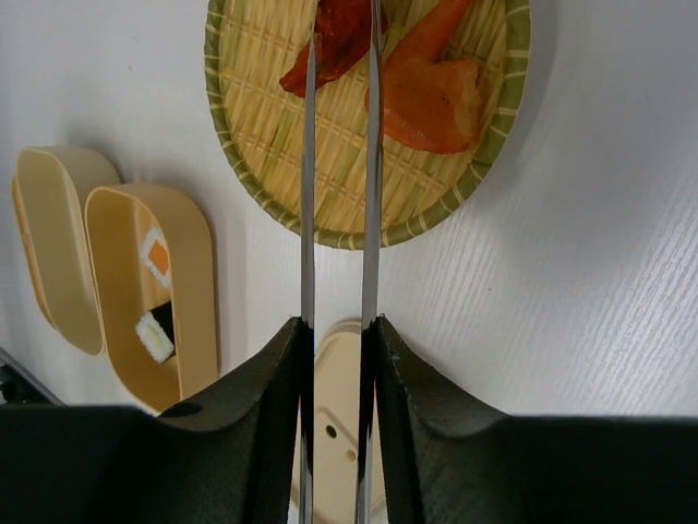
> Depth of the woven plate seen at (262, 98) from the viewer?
24.3 centimetres
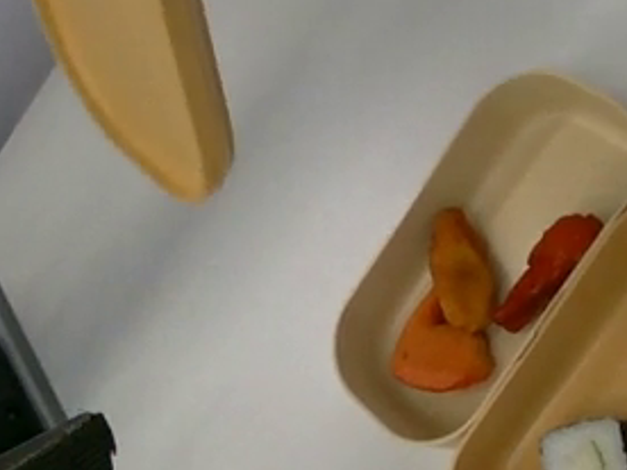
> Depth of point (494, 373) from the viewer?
43.6 centimetres
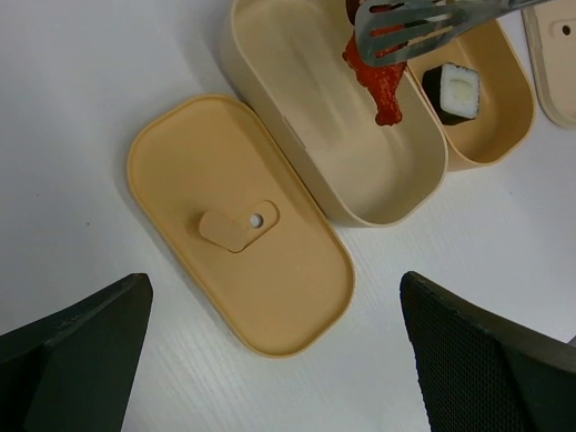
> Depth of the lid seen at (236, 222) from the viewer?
29.9 centimetres
